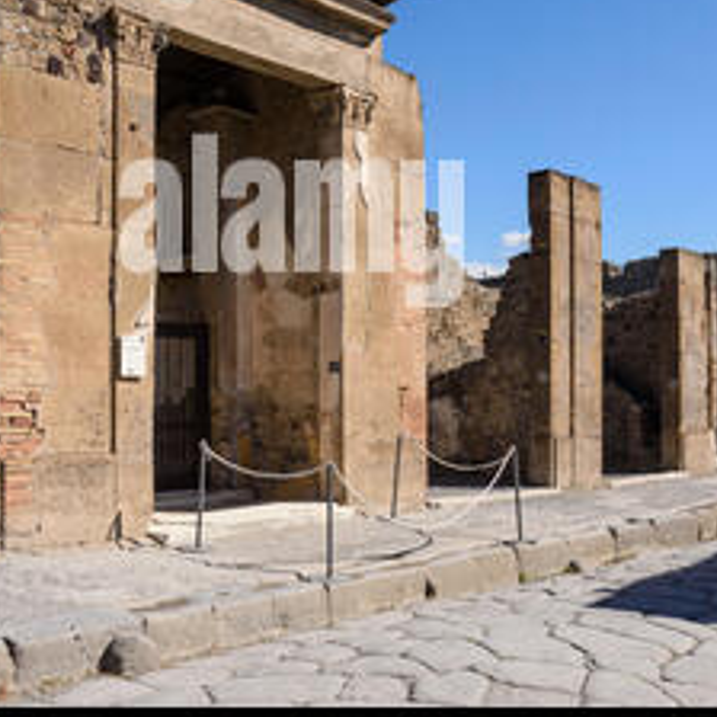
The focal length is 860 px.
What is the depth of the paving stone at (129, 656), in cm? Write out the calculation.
Edge pixels: (100, 656), (160, 656)
Real size ~ 31.4 cm
Size in pixels = 160 - 100 = 60 px
Distance from the camera = focal length * real size / size in pixels = 860 * 31.4 / 60 = 450.1 cm
